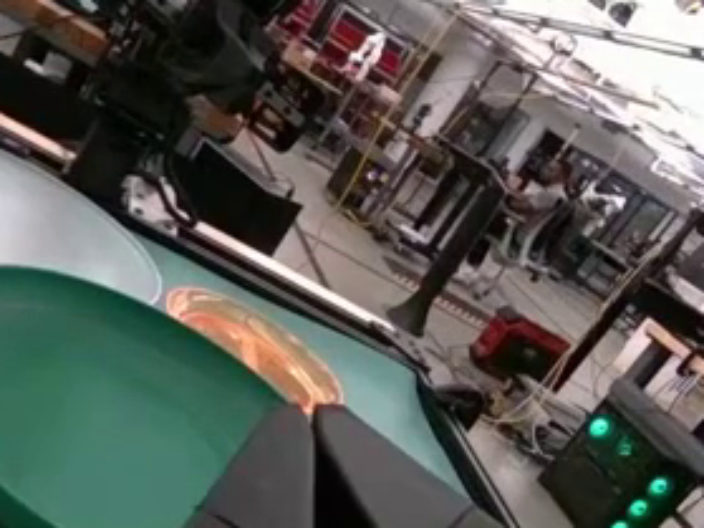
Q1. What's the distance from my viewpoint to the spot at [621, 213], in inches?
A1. 202.8 in

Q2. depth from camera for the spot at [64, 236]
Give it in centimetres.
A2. 62.1 cm

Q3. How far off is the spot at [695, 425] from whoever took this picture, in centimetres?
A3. 387.0 cm

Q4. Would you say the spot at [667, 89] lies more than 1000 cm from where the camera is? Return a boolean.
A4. false

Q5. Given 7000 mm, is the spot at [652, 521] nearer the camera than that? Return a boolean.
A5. true

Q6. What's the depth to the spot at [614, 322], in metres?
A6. 4.831 m

